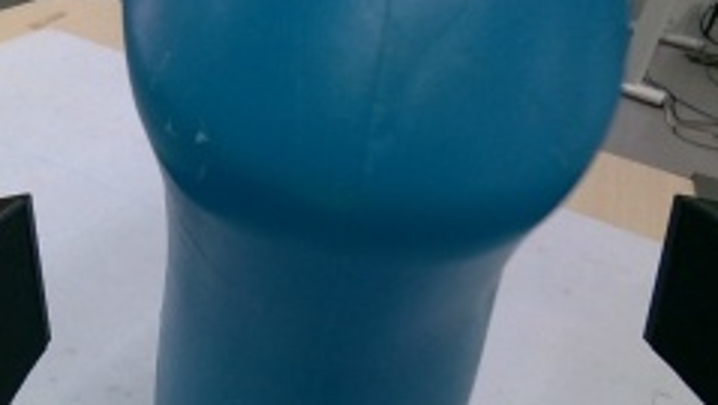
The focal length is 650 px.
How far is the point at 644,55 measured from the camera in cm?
219.2

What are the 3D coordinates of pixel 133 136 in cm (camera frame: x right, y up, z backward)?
(-11.5, 3.4, -32.1)

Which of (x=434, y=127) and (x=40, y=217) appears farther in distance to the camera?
(x=40, y=217)

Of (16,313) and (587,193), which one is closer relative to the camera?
(16,313)

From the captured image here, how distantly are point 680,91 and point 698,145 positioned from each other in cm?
42.1

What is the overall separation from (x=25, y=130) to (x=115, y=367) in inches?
6.58

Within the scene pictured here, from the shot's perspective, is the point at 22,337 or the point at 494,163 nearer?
the point at 494,163

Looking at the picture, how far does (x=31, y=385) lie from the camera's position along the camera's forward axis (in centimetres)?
18.9

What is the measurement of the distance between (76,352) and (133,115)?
0.553ft

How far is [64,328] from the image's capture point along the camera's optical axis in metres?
0.211

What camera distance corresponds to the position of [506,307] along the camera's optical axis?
261 millimetres

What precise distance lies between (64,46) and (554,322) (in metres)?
0.334

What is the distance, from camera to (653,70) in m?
2.526

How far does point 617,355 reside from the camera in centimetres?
24.9

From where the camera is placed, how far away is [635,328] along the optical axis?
0.864ft

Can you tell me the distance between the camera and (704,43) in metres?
2.761

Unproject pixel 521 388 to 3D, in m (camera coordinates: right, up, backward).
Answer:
(0.054, -0.063, -0.227)
